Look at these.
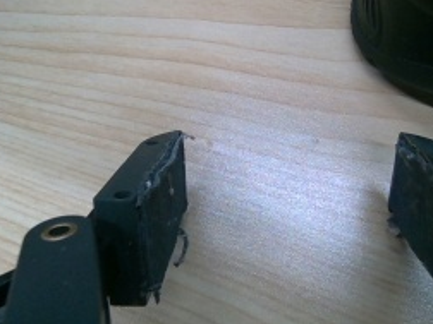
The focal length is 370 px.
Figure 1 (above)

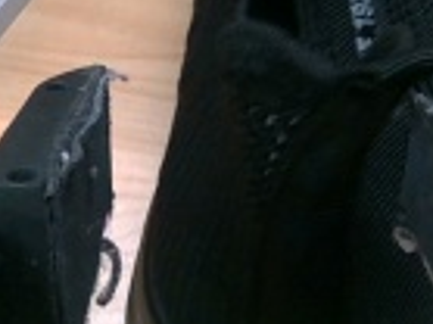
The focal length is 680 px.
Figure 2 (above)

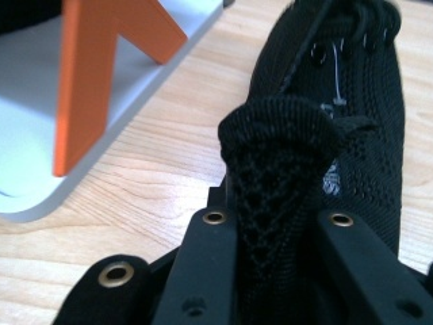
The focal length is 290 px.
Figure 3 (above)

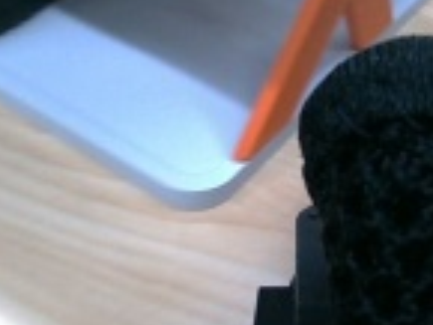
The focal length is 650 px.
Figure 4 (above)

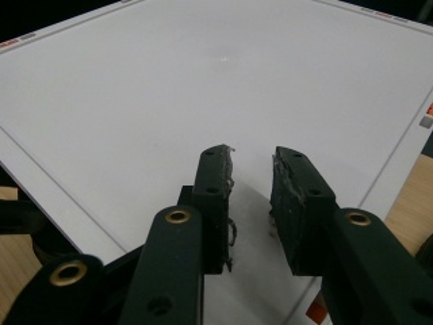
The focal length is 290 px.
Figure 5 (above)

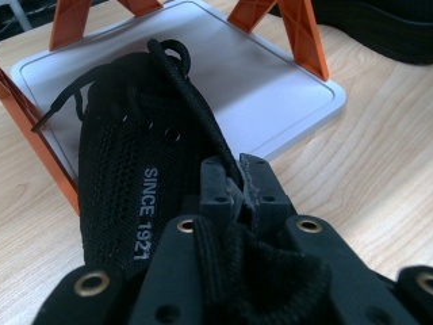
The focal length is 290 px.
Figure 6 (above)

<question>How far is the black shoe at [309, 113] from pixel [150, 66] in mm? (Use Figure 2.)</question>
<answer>132 mm</answer>
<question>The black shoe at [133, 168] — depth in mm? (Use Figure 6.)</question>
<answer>132 mm</answer>
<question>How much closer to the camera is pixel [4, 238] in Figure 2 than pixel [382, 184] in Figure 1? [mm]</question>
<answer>31 mm</answer>
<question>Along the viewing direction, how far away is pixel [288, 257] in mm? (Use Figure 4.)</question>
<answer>265 mm</answer>
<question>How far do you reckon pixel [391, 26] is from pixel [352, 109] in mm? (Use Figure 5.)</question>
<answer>133 mm</answer>
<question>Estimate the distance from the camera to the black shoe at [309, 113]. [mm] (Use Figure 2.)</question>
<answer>134 mm</answer>
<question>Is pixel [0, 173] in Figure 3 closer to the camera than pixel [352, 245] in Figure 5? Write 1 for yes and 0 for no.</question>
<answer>0</answer>
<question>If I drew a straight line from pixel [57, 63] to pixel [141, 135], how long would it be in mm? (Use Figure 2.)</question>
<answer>47 mm</answer>
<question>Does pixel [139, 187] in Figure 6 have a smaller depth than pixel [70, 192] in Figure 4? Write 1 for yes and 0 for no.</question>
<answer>1</answer>
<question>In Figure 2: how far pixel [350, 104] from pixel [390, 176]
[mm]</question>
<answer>23 mm</answer>
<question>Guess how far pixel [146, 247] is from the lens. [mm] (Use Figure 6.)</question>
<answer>113 mm</answer>
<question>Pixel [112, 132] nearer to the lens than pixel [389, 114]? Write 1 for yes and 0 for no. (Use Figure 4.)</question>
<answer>0</answer>
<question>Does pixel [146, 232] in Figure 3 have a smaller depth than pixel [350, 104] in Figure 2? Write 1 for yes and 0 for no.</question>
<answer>0</answer>
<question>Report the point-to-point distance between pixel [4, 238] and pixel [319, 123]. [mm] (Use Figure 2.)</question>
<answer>73 mm</answer>
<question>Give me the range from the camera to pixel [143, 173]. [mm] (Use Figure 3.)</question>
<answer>185 mm</answer>
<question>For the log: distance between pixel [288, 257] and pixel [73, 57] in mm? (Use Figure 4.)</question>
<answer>148 mm</answer>
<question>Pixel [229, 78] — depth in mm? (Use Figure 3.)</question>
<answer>232 mm</answer>
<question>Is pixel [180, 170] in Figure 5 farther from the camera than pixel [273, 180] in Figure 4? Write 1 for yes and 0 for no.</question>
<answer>0</answer>
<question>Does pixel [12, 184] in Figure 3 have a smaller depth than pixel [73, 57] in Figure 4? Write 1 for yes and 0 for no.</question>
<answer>1</answer>
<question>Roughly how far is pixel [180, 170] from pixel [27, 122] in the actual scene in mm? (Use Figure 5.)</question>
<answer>101 mm</answer>
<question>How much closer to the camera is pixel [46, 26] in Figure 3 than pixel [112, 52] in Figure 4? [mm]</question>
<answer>84 mm</answer>
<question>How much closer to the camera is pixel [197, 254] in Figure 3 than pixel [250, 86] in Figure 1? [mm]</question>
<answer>63 mm</answer>
